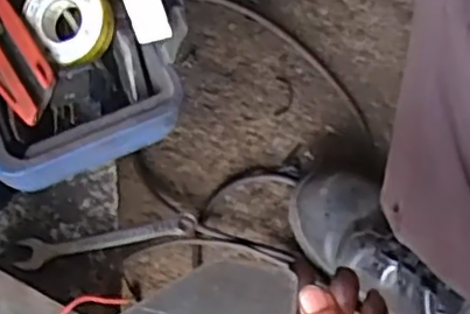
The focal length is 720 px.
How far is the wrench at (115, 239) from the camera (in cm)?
43.9
